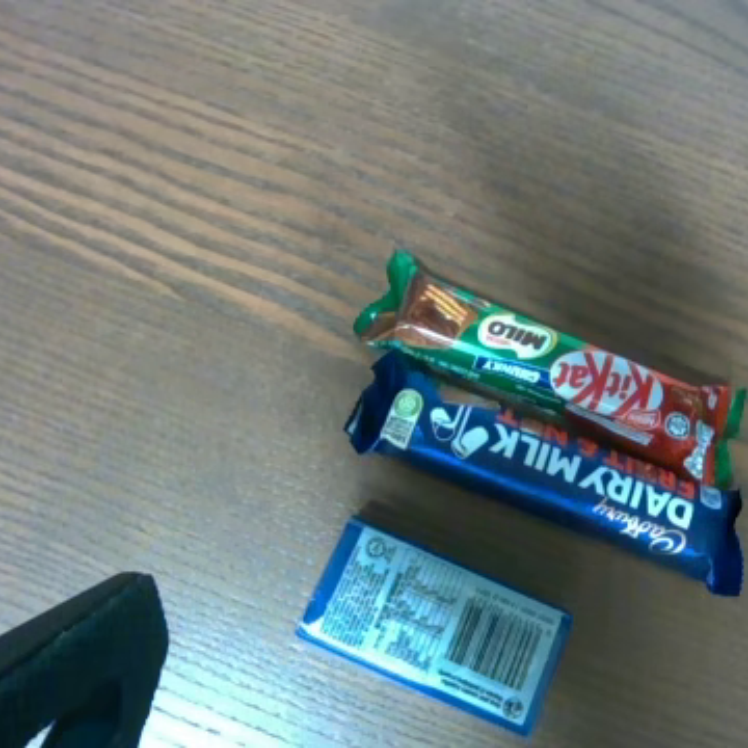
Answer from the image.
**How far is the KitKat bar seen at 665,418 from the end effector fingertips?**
6.1 in

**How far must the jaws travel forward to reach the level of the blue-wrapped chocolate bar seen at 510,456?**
4.7 in

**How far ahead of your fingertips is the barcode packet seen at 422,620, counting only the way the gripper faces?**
3.1 in

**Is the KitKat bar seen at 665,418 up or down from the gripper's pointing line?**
down

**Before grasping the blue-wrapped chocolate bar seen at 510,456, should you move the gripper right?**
yes

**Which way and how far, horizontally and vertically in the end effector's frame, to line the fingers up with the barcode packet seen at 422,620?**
0.5 in to the left and 3.3 in down

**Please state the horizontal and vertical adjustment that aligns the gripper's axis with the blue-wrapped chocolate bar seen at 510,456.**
0.6 in to the right and 2.0 in down

